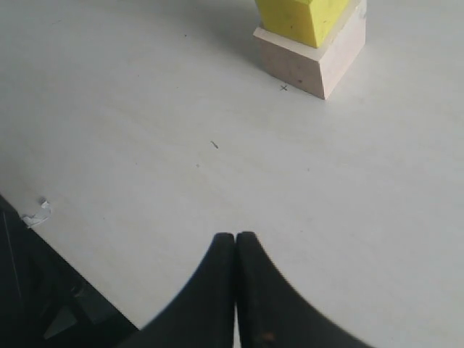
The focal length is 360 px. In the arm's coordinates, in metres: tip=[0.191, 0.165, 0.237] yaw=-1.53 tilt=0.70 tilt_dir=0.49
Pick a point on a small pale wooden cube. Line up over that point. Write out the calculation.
Small pale wooden cube: pixel (315, 70)
Where the gripper would land: (316, 260)
Offset right in the picture: about 0.011 m
Offset up in the picture: about 0.183 m
Picture right, in the arm's axes = (cos(yaw), sin(yaw)) = (cos(-1.53), sin(-1.53)) = (0.041, -0.999)
Picture up, in the arm's axes = (-sin(yaw), cos(yaw)) = (0.999, 0.041)
Move = offset right * picture right + offset up * picture up = 0.011 * (0.041, -0.999) + 0.183 * (0.999, 0.041) = (0.183, -0.003) m
Target = tip + move = (0.191, 0.165) + (0.183, -0.003) = (0.374, 0.162) m
Distance to move = sqrt(0.183^2 + (-0.003)^2) = 0.183 m
Lined up before the move (within 0.02 m)? 0.183 >= 0.02, so no
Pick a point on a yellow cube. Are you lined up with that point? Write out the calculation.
Yellow cube: pixel (303, 21)
Where the gripper would land: (316, 260)
Offset right in the picture: about 0.008 m, after correcting for the viewing angle (in raw pixels, the point is left of the landing spot)
Offset up in the picture: about 0.201 m
Picture right, in the arm's axes = (cos(yaw), sin(yaw)) = (cos(-1.53), sin(-1.53)) = (0.041, -0.999)
Picture up, in the arm's axes = (-sin(yaw), cos(yaw)) = (0.999, 0.041)
Move = offset right * picture right + offset up * picture up = 0.008 * (0.041, -0.999) + 0.201 * (0.999, 0.041) = (0.201, 0.000) m
Target = tip + move = (0.191, 0.165) + (0.201, 0.000) = (0.392, 0.165) m
Distance to move = sqrt(0.201^2 + 0.000^2) = 0.201 m
Lined up (within 0.02 m)? 0.201 >= 0.02, so no
